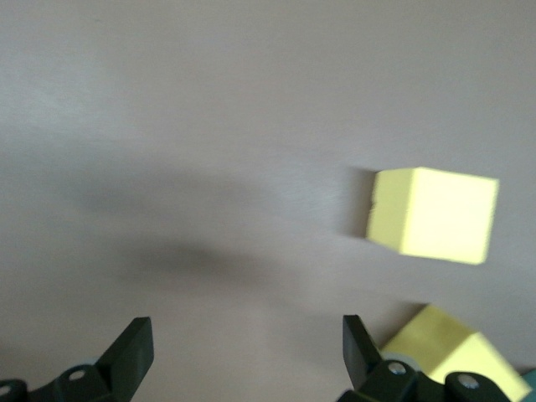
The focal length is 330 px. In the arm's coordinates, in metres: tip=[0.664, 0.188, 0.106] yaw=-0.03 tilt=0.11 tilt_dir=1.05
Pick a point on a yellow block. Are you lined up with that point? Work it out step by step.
Yellow block: pixel (429, 213)
Where the gripper would land: (249, 270)
Gap right in the picture ~ 0.125 m
Gap up in the picture ~ 0.050 m
Picture right, in the arm's axes = (cos(yaw), sin(yaw)) = (cos(-0.03), sin(-0.03)) = (1.000, -0.030)
Picture up, in the arm's axes = (-sin(yaw), cos(yaw)) = (0.030, 1.000)
Move = gap right * picture right + gap up * picture up = 0.125 * (1.000, -0.030) + 0.050 * (0.030, 1.000) = (0.127, 0.046) m
New position = tip + move = (0.664, 0.188) + (0.127, 0.046) = (0.791, 0.234) m
Length of the move = sqrt(0.127**2 + 0.046**2) = 0.135 m
Lined up (within 0.02 m)? 0.135 >= 0.02, so no
